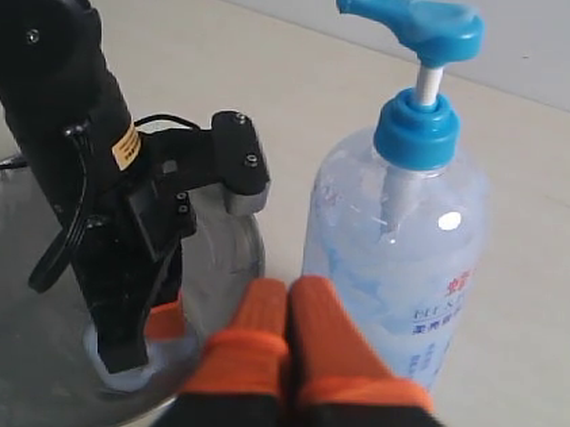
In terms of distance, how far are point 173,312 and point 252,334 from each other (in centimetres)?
33.2

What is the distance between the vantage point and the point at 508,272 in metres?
0.515

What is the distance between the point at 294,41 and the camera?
2.392 ft

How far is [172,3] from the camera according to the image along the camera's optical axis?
76.9cm

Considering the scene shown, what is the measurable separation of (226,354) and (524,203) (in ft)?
1.713

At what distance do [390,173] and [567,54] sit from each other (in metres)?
0.419

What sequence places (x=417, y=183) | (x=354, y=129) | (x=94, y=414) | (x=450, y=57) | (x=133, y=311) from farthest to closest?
(x=354, y=129) → (x=94, y=414) → (x=133, y=311) → (x=417, y=183) → (x=450, y=57)

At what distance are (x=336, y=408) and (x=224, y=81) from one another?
61.0cm

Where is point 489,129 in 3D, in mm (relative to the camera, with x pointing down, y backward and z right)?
(-81, -638, 196)

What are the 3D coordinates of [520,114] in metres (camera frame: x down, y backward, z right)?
(-0.099, -0.659, 0.233)

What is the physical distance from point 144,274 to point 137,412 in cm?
9.9

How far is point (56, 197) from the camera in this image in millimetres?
340

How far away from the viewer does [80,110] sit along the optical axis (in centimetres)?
31.0

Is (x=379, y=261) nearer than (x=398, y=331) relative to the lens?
Yes

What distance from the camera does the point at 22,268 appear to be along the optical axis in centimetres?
48.9

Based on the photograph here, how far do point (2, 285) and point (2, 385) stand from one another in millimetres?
79

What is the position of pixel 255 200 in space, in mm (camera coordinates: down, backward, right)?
(-7, -375, -17)

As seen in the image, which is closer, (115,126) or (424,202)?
(424,202)

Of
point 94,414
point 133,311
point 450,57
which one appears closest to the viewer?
point 450,57

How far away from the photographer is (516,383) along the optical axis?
451mm

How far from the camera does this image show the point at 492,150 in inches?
24.25

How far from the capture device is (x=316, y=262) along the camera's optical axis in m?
0.343

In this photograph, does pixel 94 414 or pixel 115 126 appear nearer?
pixel 115 126
